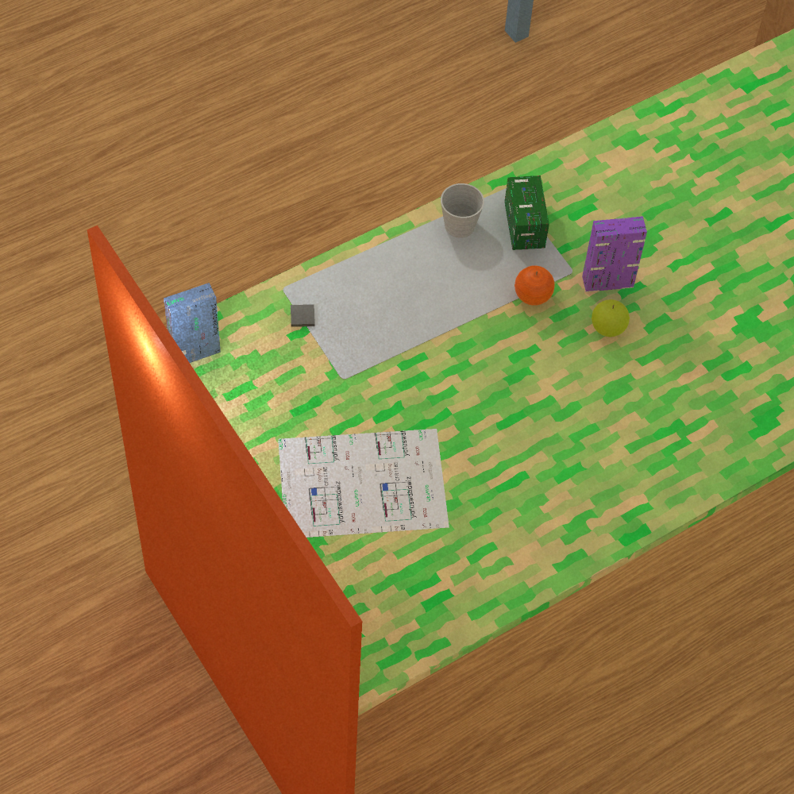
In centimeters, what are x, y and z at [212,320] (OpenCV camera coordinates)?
(-34.3, -14.2, 349.1)

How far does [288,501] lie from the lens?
11.232 feet

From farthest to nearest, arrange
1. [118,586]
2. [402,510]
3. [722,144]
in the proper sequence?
[118,586] → [722,144] → [402,510]

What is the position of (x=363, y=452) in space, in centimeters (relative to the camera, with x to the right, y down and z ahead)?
(-6.3, 10.4, 348.4)

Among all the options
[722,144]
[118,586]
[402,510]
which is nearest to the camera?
[402,510]

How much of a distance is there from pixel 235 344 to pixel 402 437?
37.8 centimetres

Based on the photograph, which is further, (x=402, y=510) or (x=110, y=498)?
(x=110, y=498)

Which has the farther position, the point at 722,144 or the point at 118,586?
the point at 118,586

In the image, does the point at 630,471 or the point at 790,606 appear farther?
the point at 790,606

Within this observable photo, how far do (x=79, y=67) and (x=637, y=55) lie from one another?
1560 millimetres

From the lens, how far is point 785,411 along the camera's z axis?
3.565 m

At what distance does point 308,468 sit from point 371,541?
190 mm

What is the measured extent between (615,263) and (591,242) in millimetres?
67

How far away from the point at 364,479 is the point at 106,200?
1.781m

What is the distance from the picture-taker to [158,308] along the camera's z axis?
187.79 inches

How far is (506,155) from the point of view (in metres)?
5.077

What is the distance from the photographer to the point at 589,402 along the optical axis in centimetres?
356.1

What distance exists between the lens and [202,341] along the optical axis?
3535 mm

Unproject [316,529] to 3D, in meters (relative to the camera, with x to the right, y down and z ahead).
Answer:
(-0.146, 0.240, 3.394)

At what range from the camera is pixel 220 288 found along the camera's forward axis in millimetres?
4809

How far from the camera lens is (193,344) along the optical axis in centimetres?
352.8

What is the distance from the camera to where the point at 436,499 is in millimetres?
3436

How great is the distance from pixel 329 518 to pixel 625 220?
801 mm
